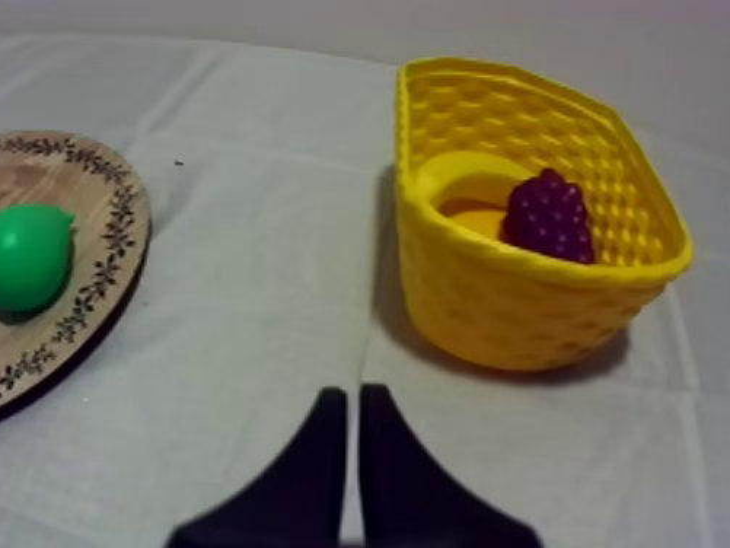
> Locate the basket and estimate the distance from the camera (millimeters).
(x=513, y=306), 276 millimetres
> Any grapes in view? True or false?
True
> From the camera's point of view, which is nearer: point (x=663, y=51) or point (x=54, y=472)? Reply in plain English.
Point (x=54, y=472) is in front.
